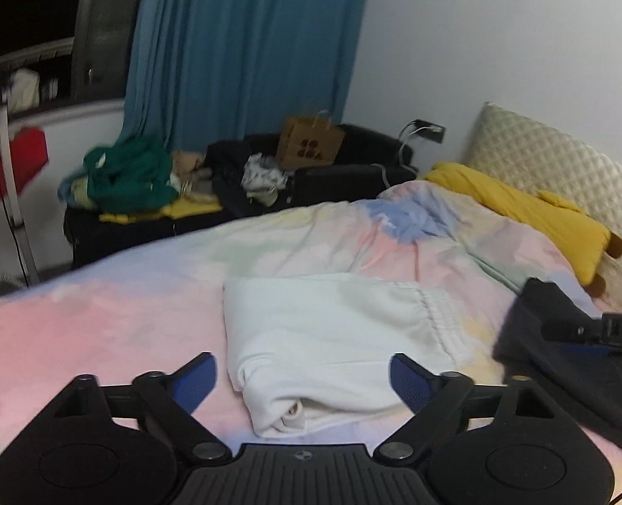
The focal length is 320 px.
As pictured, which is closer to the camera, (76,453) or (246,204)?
(76,453)

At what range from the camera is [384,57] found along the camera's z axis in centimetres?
167.6

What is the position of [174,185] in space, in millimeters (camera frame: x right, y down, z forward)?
(-626, -318, 1365)

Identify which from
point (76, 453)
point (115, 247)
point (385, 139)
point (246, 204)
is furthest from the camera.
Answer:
point (385, 139)

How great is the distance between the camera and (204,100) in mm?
1574

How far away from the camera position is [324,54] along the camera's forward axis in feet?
5.894

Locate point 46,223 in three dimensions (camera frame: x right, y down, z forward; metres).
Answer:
(-1.505, -0.200, 1.358)

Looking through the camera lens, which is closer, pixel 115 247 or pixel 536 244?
pixel 536 244

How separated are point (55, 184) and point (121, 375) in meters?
1.587

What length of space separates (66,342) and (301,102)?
1938mm

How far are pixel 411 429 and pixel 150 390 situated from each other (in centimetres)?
7.4

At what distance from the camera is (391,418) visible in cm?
39.0

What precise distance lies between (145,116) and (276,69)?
80.9 cm

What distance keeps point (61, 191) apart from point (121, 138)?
0.439m

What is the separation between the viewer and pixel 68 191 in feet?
3.912

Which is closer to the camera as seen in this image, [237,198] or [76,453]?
[76,453]

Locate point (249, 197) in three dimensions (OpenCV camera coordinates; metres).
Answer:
(-0.268, -0.243, 1.386)

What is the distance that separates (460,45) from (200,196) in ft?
4.895

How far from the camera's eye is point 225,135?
1767mm

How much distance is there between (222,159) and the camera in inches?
56.91

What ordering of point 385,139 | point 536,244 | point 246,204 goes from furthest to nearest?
1. point 385,139
2. point 246,204
3. point 536,244

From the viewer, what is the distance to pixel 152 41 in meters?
1.189

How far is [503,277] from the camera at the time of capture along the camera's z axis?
669 mm
